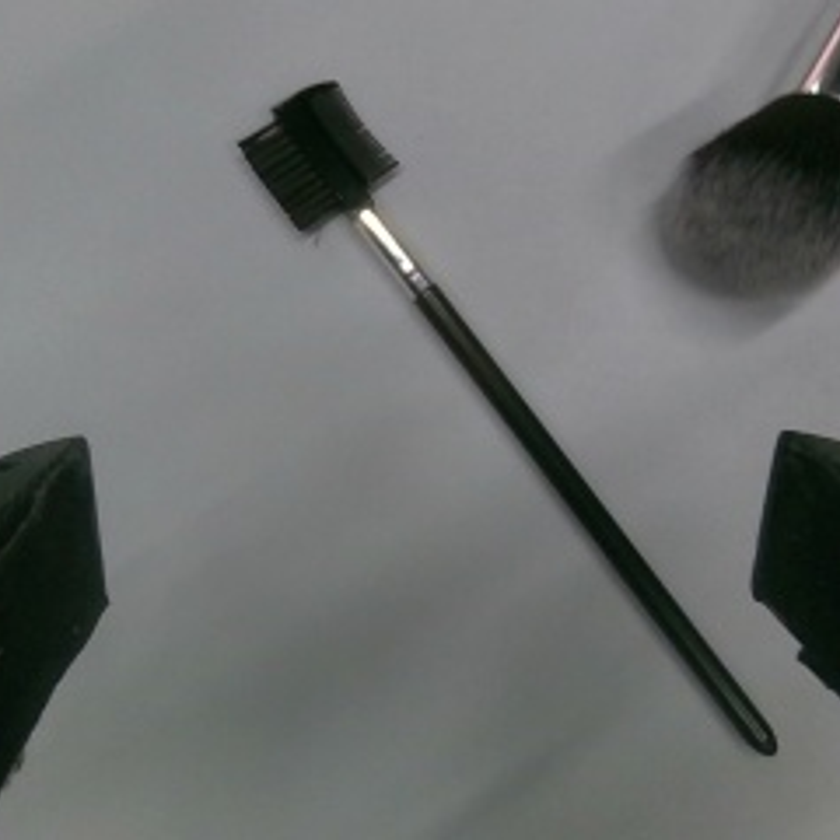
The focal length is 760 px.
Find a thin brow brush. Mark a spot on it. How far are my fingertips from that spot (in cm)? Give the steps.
Where the fingertips would meet: at (418, 471), depth ≈ 11.4 cm
Thin brow brush: at (320, 162), depth ≈ 15.6 cm
Forward = object depth - fingertip depth = 15.6 - 11.4 = 4.2 cm
Right of the fingertips ≈ -1.7 cm
Down from the fingertips ≈ -6.1 cm
Distance = √(forward² + right² + down²) = √(4.2² + (-1.7)² + (-6.1)²) = 7.6 cm
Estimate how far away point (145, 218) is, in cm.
15.6
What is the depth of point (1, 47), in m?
0.157
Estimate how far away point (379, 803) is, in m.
0.149
